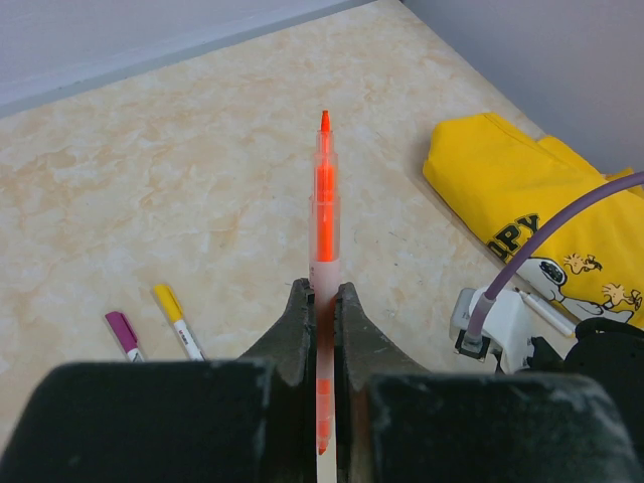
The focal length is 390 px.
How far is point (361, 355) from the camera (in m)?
0.082
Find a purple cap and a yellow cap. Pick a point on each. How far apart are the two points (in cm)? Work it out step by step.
Purple cap: at (117, 319), depth ~ 35.9 cm
Yellow cap: at (166, 297), depth ~ 37.8 cm
Gap across the image ~ 4.2 cm
Depth gap = 37.8 - 35.9 = 1.9 cm
Distance = sqrt(gap across the image**2 + depth gap**2) = sqrt(4.2**2 + 1.9**2) = 4.6 cm
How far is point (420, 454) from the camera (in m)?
0.030
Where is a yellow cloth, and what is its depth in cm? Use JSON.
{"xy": [506, 181], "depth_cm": 50.5}
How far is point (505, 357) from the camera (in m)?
0.288
